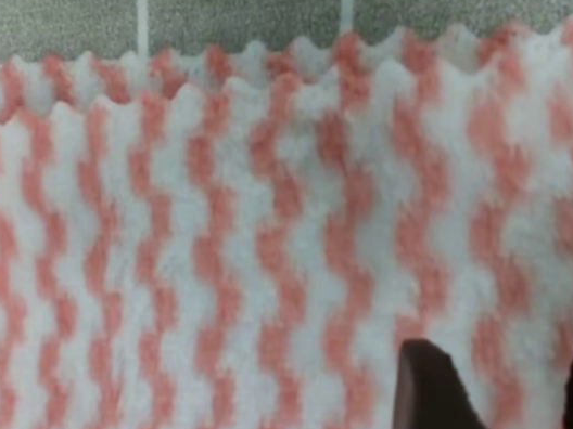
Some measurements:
Measured from the camera, the spot at pixel (48, 336) is 165 millimeters away.
The spot at pixel (34, 150) is at a depth of 163 millimeters.
The camera sees the flat towel at (187, 241) at a depth of 153 millimeters.
Seen from the camera, the spot at pixel (193, 415) lies at a depth of 155 millimeters.
The depth of the spot at pixel (481, 407) is 137 millimeters.
